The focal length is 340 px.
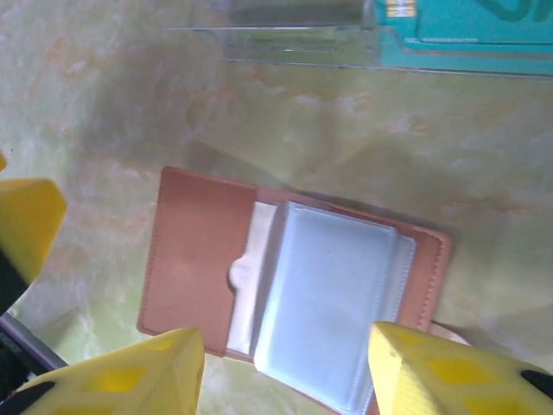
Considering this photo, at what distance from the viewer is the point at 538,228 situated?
0.434 feet

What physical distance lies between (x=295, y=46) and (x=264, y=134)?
0.05 metres

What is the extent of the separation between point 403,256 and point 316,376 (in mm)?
76

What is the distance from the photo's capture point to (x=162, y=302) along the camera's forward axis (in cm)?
24.3

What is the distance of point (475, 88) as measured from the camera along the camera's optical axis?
5.62 inches

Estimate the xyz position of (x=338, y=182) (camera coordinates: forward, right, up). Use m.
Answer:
(0.175, 0.031, 0.013)

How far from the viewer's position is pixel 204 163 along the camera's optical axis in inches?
8.73

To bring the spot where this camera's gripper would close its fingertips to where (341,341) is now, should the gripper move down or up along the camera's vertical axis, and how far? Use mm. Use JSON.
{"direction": "down", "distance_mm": 32}

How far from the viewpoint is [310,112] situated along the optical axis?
0.18 m

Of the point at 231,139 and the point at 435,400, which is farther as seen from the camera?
the point at 231,139

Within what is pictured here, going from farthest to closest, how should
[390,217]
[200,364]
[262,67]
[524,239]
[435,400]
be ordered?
[262,67], [390,217], [524,239], [200,364], [435,400]

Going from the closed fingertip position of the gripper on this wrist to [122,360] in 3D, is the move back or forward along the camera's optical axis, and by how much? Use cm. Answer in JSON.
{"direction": "back", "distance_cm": 2.1}

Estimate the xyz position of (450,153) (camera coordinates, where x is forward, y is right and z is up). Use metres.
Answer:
(0.148, 0.076, 0.024)

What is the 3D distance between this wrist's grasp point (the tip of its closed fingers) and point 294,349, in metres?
0.10

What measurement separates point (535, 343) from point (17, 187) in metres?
0.21

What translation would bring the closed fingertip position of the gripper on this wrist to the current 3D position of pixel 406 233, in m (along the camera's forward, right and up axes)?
(0.065, 0.058, 0.025)

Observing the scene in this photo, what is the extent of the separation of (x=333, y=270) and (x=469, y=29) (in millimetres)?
119

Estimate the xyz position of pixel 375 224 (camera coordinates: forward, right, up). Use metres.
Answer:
(0.165, 0.047, -0.008)

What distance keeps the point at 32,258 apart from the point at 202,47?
16.4 cm

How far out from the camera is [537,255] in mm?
133

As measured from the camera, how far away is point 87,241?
29.3 cm

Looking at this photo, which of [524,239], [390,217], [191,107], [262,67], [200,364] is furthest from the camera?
[191,107]

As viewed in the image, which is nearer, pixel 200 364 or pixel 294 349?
pixel 200 364

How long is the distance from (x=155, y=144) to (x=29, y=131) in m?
0.20

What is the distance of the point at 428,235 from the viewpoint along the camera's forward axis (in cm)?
15.3

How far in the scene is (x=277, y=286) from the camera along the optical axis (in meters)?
0.19
